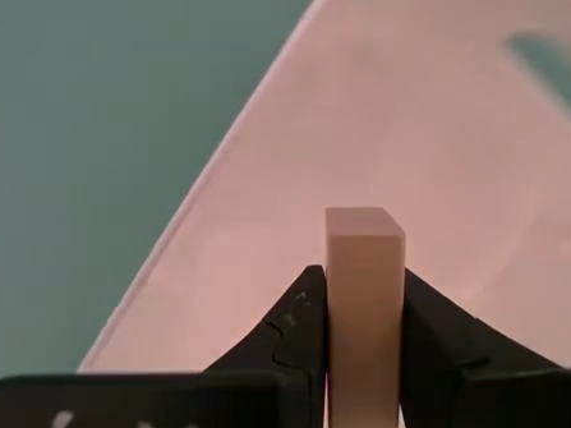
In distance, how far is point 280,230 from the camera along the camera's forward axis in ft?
0.498

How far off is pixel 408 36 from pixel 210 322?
12.6cm

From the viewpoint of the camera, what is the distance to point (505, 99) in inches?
5.89

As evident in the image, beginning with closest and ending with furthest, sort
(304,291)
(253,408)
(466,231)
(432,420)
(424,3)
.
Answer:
(253,408) → (432,420) → (304,291) → (424,3) → (466,231)

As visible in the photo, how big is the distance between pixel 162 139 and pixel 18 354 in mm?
95

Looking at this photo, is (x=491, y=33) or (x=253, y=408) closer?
(x=253, y=408)

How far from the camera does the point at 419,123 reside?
148 mm

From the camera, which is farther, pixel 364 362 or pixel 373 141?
pixel 373 141

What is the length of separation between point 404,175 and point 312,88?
1.86 inches

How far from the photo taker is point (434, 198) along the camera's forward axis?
0.518ft

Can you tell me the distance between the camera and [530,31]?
0.144m

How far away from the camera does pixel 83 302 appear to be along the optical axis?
153 millimetres

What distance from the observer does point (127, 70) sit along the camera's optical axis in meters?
0.132

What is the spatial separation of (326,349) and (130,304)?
0.330 feet

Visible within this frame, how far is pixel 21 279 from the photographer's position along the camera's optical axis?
148 millimetres

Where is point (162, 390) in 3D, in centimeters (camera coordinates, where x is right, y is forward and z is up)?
(-1.0, 3.6, -1.5)

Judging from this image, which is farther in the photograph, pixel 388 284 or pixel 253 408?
pixel 388 284

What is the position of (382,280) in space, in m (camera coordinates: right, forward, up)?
(0.019, 0.079, -0.013)

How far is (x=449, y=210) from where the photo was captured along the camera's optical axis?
16.0cm

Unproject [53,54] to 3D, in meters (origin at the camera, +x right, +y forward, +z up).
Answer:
(-0.069, 0.128, 0.048)

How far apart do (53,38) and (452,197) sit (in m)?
0.146

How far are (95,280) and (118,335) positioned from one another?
0.077 ft

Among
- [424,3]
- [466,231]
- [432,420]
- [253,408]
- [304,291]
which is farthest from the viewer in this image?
[466,231]
